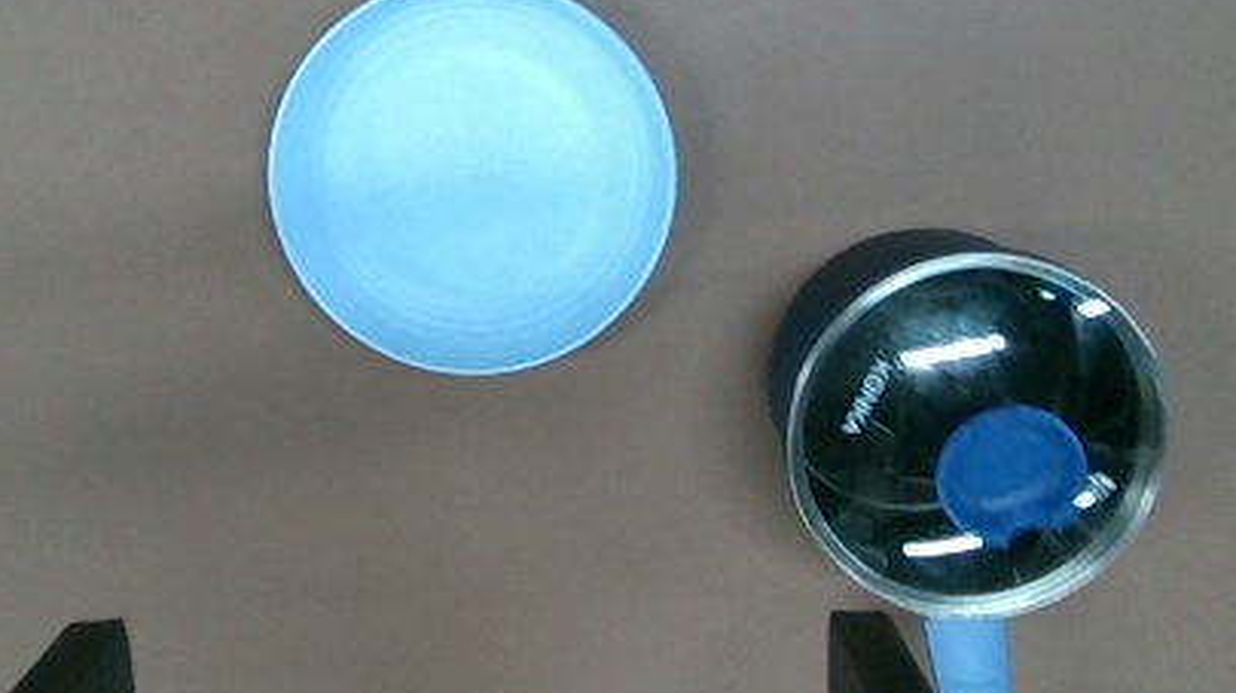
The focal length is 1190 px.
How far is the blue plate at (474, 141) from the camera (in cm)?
58.8
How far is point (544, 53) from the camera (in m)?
0.582
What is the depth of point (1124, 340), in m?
0.501
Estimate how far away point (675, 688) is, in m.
0.633
